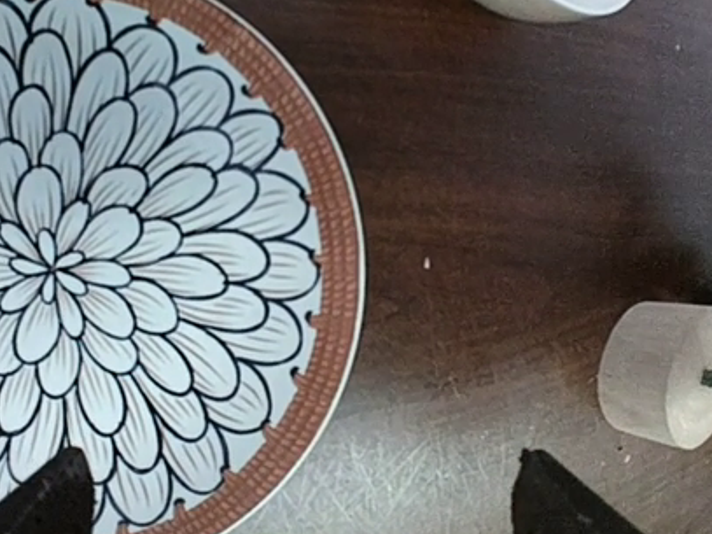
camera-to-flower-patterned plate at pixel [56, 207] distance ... 19.1 cm
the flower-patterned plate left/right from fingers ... 8.5 cm to the left
